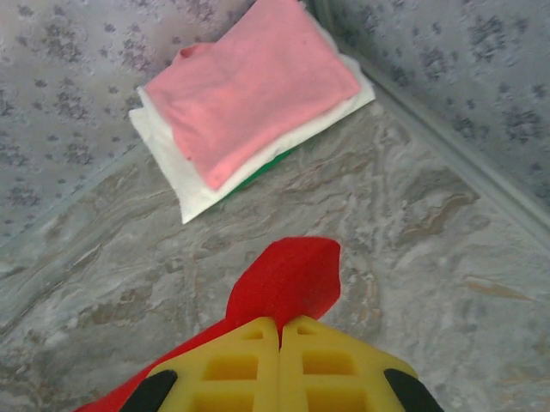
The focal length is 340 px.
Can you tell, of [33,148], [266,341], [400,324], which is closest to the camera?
[266,341]

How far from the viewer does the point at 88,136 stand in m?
0.514

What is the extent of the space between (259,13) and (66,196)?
43.2 cm

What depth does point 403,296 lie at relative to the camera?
1.038 ft

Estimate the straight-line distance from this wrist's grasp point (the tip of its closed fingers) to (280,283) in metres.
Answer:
0.014

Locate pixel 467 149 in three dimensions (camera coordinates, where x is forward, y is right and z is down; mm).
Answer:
(353, 202, -60)

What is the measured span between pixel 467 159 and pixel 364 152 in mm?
106

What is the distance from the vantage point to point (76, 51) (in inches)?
16.69

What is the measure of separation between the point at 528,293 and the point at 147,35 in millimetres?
523

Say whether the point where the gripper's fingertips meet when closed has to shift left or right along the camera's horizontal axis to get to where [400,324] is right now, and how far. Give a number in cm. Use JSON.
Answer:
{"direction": "right", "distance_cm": 11.3}

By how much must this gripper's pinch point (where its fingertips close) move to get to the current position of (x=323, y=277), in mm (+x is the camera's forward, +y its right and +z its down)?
(20, 15, -11)

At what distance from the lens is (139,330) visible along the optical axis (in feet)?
1.324

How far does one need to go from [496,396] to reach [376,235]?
16.3 centimetres

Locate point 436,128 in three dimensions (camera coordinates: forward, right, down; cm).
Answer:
(38.1, 18.4, -8.9)

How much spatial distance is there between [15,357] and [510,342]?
0.586 metres

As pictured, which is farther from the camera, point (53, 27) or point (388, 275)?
point (53, 27)

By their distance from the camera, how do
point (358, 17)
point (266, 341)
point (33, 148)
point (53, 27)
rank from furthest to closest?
point (33, 148) → point (358, 17) → point (53, 27) → point (266, 341)

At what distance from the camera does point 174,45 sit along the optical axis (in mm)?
479

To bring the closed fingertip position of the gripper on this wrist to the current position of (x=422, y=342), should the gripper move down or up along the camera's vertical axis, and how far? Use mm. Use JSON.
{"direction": "down", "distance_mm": 86}

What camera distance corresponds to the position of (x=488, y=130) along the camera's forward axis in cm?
34.9

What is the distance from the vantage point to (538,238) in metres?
0.296

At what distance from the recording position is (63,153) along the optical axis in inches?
20.18

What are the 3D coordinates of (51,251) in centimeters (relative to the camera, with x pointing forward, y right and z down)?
(51.3, -34.7, 7.0)

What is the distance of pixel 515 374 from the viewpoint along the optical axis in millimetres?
266

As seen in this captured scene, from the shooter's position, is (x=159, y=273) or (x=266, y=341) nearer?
(x=266, y=341)

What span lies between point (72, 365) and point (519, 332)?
1.603 ft
